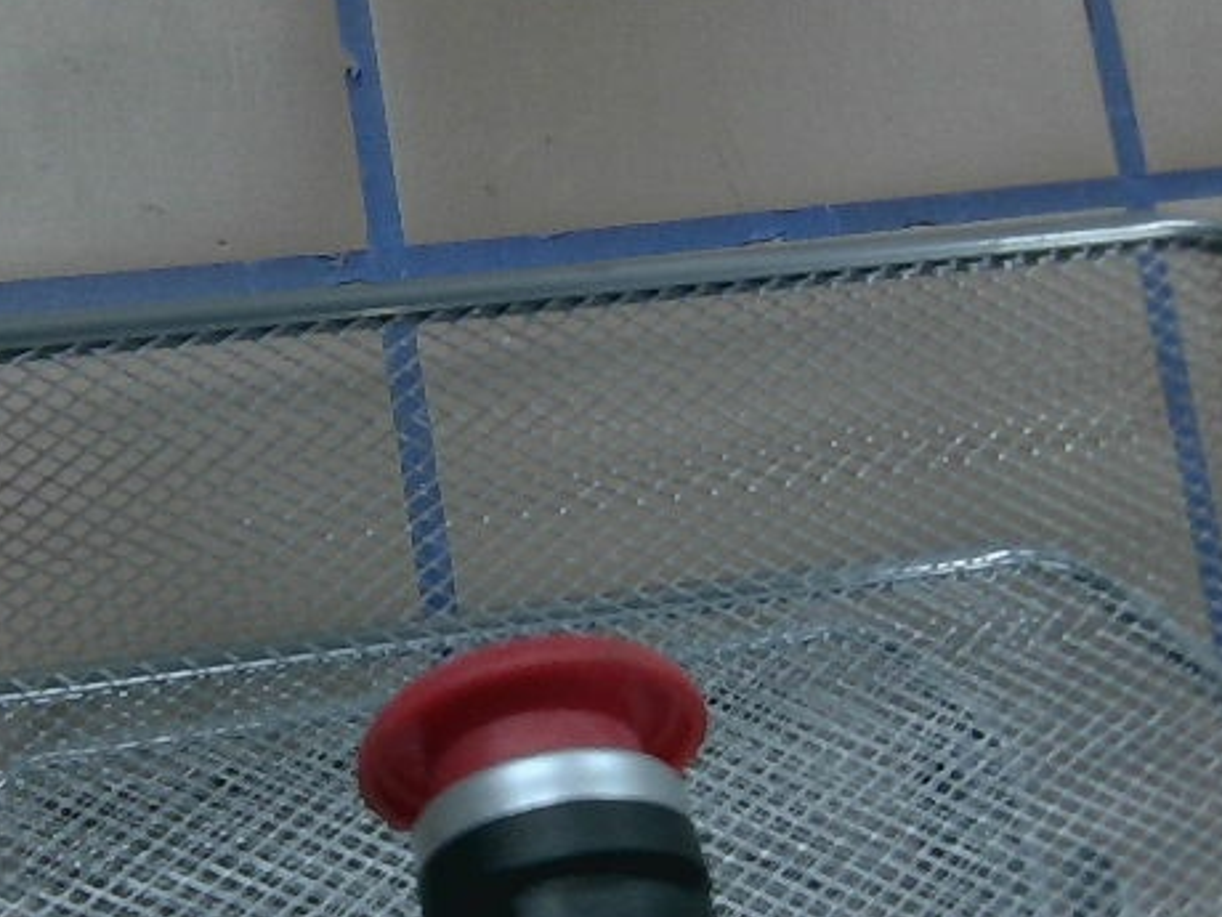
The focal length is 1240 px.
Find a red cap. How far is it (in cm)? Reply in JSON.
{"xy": [535, 695], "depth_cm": 15.6}
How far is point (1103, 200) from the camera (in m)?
0.387
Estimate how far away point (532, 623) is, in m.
0.347
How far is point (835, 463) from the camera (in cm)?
36.6
